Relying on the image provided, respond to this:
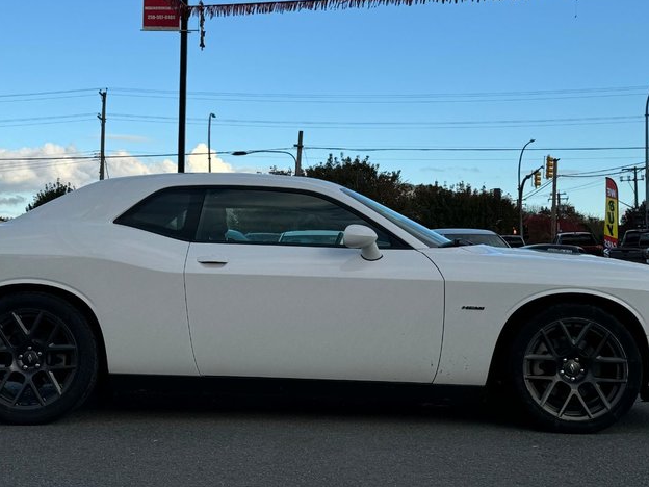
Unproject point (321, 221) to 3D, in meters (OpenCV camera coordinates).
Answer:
(-0.02, -0.13, 5.41)

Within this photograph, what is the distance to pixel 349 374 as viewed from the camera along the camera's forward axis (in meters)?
5.16

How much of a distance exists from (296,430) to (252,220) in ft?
4.09

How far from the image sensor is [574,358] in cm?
526

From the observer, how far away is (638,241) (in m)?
36.2

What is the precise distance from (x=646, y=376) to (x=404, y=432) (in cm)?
142

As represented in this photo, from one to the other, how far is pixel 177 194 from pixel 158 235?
299mm

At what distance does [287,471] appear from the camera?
170 inches

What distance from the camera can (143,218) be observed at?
5372 millimetres

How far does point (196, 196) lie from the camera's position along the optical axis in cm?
544

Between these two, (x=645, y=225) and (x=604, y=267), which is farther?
(x=645, y=225)

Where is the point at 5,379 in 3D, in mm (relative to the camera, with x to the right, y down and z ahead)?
(-1844, 786, 5206)

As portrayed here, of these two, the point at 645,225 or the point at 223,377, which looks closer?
the point at 223,377

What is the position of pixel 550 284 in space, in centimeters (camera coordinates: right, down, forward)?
(127, 23, 523)

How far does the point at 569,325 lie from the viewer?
17.2 feet

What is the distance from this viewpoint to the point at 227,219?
5379 mm

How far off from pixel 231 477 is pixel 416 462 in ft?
3.09

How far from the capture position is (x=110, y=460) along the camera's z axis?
448cm

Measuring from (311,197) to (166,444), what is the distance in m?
1.66

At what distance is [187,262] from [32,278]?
91 cm
